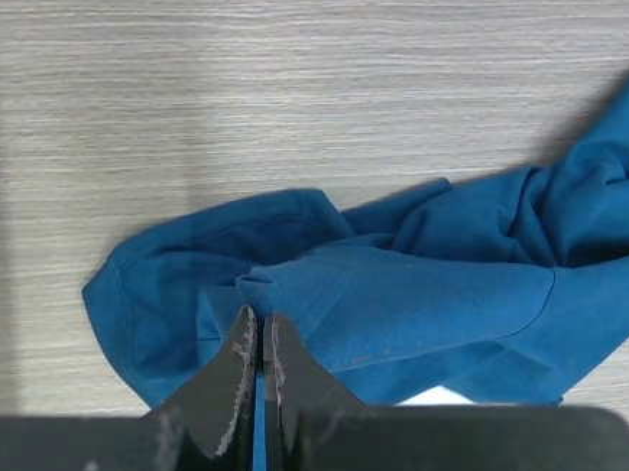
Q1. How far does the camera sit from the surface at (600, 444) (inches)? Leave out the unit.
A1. 1.3

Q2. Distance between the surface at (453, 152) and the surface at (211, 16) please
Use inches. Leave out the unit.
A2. 6.7

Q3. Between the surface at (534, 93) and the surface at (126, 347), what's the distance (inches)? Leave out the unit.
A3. 11.8

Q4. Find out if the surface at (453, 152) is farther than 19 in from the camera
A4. Nope.

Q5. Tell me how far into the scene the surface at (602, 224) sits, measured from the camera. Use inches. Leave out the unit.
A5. 13.6

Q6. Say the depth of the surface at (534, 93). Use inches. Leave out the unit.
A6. 14.7

